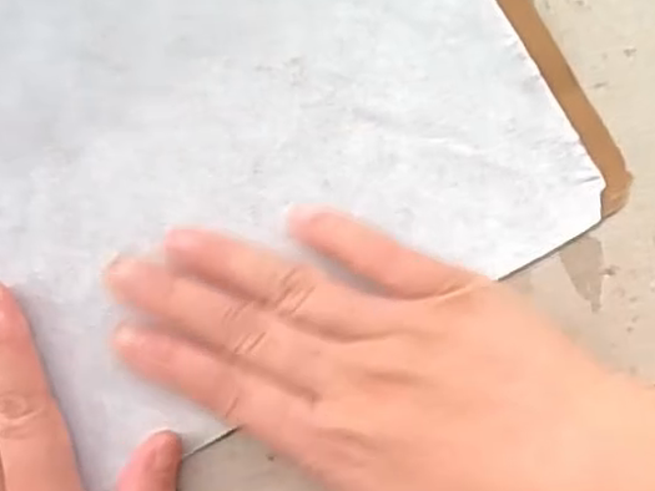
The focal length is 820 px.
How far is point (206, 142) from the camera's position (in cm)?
27.9

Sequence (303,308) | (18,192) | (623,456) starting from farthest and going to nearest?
1. (18,192)
2. (303,308)
3. (623,456)

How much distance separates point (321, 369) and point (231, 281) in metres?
0.04

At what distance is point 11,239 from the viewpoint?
284 mm

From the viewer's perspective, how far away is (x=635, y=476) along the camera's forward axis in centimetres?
22.2

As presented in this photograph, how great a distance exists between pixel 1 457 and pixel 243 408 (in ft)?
0.27

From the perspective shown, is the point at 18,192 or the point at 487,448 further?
the point at 18,192

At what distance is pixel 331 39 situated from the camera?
27.3cm

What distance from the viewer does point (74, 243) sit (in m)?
0.28

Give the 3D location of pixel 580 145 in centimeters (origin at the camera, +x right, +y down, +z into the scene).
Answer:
(8.2, -3.2, 26.9)

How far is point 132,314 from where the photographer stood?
27.2 centimetres

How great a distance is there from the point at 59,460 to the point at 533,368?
15.6 cm

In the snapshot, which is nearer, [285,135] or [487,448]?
[487,448]

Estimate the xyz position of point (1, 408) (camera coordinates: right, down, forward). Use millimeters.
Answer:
(-109, 55, 271)

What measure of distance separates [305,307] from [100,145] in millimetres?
93

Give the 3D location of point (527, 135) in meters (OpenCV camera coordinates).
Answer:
(0.065, -0.036, 0.271)

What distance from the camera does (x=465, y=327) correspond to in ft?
0.81

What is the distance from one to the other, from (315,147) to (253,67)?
0.112ft

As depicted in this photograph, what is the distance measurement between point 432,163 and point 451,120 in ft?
0.05

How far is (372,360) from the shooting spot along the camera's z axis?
245mm

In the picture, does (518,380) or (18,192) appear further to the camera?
(18,192)

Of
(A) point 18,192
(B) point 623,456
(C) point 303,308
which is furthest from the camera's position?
(A) point 18,192

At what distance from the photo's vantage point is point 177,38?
0.28 meters
